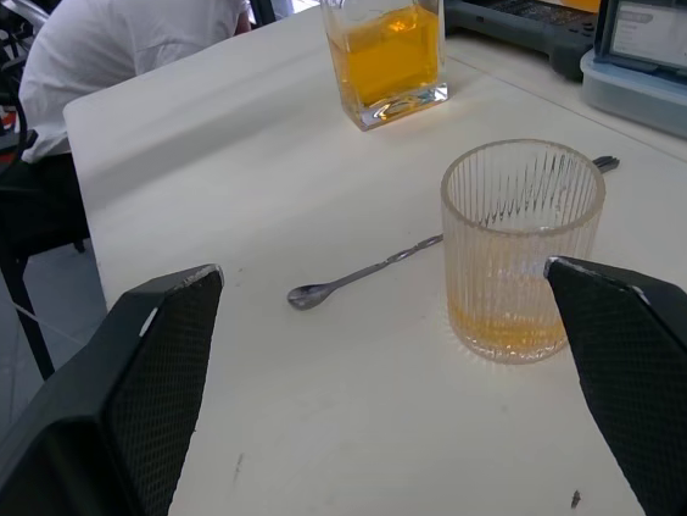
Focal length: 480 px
Who's closer to the camera, the surface at 274,117 or the white shirt located at 134,17? Answer in JSON. -> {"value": "surface at 274,117"}
Depth comparison between the surface at 130,40 and the surface at 472,90: which is farther? Answer in JSON. -> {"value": "surface at 130,40"}
distance from camera to the surface at 352,298 in cm? Answer in JSON. -> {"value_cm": 29.8}
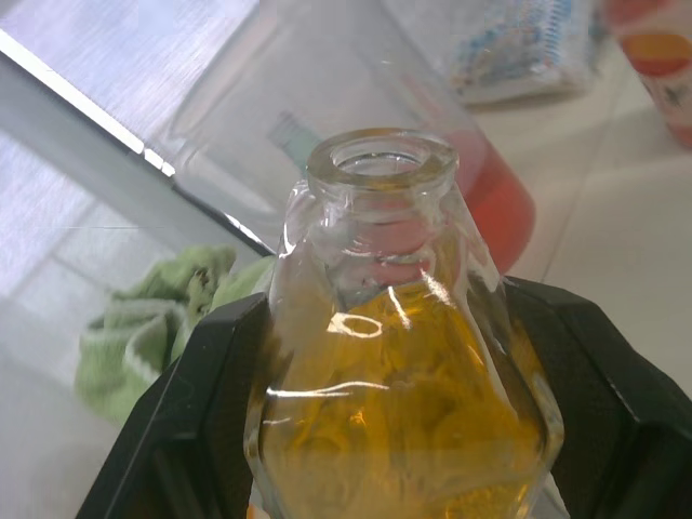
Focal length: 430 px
Who's closer to the camera, the surface at 224,330 or the surface at 98,130? Answer in JSON. -> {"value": "surface at 224,330"}
Depth comparison between the surface at 122,435 and the surface at 66,125: which is farther? Answer in JSON. -> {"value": "surface at 66,125"}
distance from camera to the surface at 157,211 in cm? Answer in JSON. -> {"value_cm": 67.3}
